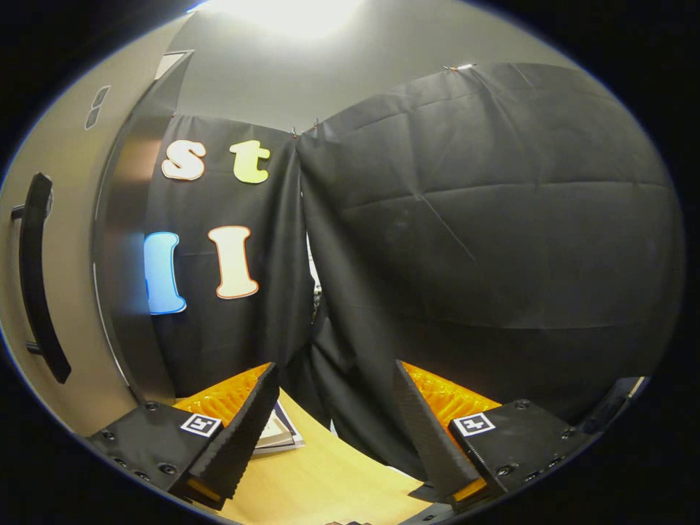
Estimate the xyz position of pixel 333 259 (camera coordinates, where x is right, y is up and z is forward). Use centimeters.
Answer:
(-6.3, 1.1, 88.6)

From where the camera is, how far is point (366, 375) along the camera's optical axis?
29.46 inches

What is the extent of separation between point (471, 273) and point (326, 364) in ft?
2.435

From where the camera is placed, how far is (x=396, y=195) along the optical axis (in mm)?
676

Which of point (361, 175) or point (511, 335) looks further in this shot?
point (361, 175)

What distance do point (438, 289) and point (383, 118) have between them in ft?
2.318

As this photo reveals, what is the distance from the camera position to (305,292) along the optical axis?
0.992 meters

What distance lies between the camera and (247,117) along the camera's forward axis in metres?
0.923

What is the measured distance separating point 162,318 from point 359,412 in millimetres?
891

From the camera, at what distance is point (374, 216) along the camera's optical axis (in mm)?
735

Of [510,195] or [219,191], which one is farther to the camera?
[219,191]

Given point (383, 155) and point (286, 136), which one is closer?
point (383, 155)

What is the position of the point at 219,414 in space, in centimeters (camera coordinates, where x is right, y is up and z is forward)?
(-5.7, -7.7, 7.0)

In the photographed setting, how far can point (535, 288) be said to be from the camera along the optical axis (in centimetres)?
42.1

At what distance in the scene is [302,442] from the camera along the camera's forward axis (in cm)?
44.6

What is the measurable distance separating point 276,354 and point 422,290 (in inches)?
27.07

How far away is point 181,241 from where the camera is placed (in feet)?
2.243
